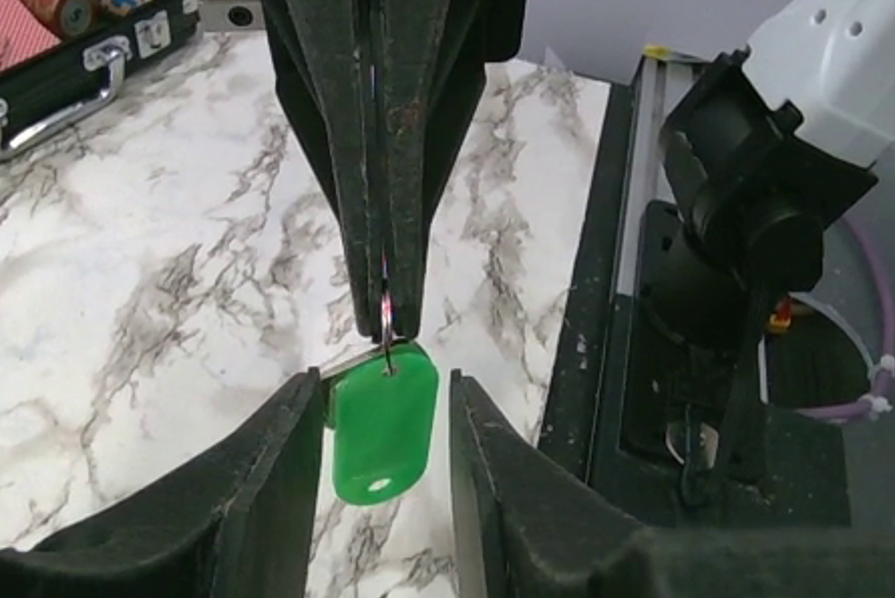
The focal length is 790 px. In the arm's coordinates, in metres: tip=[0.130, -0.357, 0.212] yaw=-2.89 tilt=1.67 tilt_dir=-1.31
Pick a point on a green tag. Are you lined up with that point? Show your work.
Green tag: pixel (383, 413)
Going straight down, the gripper lands at: (383, 400)
Gap right in the image ~ 0.001 m
Gap up in the image ~ -0.001 m
Image right, in the arm's axes = (cos(yaw), sin(yaw)) = (cos(-2.89), sin(-2.89)) = (-0.969, -0.249)
Image up, in the arm's axes = (-sin(yaw), cos(yaw)) = (0.249, -0.969)
Move = gap right * image right + gap up * image up = 0.001 * (-0.969, -0.249) + (-0.001) * (0.249, -0.969) = (-0.001, 0.001) m
New position = tip + move = (0.130, -0.357) + (-0.001, 0.001) = (0.129, -0.356) m
Length of the move = sqrt((-0.001)**2 + 0.001**2) = 0.001 m
Lined up (within 0.02 m)? 0.001 < 0.02, so yes
